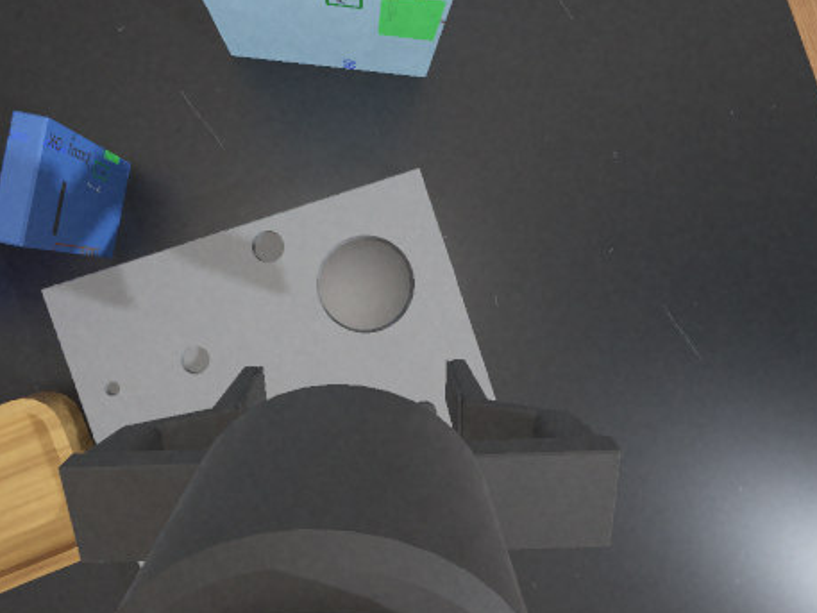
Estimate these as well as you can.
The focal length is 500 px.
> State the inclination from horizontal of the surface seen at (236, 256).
0 degrees
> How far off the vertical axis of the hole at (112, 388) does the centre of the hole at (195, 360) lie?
3cm
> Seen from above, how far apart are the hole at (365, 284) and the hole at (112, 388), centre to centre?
11cm
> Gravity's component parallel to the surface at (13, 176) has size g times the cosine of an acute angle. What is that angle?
90 degrees
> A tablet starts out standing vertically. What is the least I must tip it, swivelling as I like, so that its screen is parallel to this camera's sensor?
83 degrees
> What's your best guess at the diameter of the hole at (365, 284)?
4cm
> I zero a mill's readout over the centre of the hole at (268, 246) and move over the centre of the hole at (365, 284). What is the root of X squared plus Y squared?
4cm
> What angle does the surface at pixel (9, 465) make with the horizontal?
0 degrees
